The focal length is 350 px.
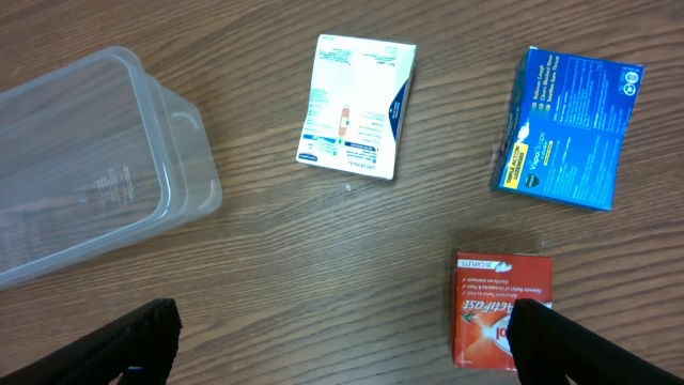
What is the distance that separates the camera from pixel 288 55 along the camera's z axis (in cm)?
33.4

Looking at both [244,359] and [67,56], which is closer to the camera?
[244,359]

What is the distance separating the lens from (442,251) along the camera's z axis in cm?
30.0

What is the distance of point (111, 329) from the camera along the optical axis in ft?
0.239

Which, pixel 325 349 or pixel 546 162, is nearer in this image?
pixel 546 162

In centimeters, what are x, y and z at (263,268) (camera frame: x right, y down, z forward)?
(-7.1, 7.3, 32.5)

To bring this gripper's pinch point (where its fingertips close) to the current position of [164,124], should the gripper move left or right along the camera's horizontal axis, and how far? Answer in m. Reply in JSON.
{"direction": "left", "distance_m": 0.129}

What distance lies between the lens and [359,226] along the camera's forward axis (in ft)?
1.026

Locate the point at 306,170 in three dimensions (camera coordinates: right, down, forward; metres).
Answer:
(-0.030, -0.019, 0.324)

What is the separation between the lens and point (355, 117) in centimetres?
28.1

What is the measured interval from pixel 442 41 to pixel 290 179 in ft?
0.613

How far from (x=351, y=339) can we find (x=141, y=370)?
0.250 m

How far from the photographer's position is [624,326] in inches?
10.83

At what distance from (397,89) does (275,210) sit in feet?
0.504

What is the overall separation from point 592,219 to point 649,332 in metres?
0.096

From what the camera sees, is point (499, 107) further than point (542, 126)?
Yes

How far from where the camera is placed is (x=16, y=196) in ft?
1.222

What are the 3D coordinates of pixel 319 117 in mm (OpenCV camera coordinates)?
(-16, -60, 284)

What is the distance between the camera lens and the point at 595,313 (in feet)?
0.914

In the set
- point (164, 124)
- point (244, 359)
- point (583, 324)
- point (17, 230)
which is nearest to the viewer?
point (164, 124)

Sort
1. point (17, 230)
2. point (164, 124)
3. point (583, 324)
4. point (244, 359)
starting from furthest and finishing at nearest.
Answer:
point (17, 230)
point (244, 359)
point (583, 324)
point (164, 124)

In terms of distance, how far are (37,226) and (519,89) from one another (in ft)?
1.610

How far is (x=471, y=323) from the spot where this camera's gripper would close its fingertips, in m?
0.207

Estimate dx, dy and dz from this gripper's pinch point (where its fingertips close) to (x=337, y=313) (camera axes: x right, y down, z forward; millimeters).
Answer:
(-1, 76, 217)

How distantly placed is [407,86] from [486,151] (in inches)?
3.57

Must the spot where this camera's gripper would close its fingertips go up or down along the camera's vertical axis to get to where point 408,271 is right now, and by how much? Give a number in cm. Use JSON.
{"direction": "down", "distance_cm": 3.5}

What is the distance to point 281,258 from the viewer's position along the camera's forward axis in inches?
12.70
